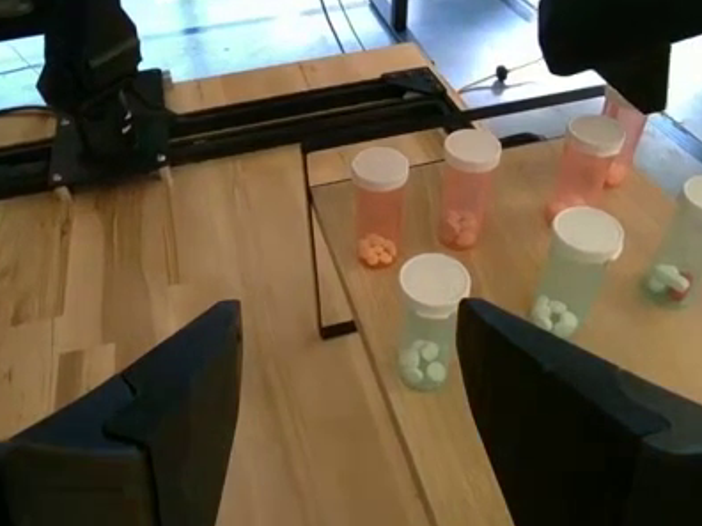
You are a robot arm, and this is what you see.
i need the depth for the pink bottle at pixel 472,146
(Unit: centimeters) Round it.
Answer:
27
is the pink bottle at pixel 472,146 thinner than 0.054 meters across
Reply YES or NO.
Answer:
YES
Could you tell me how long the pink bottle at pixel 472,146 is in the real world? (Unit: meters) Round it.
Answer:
0.06
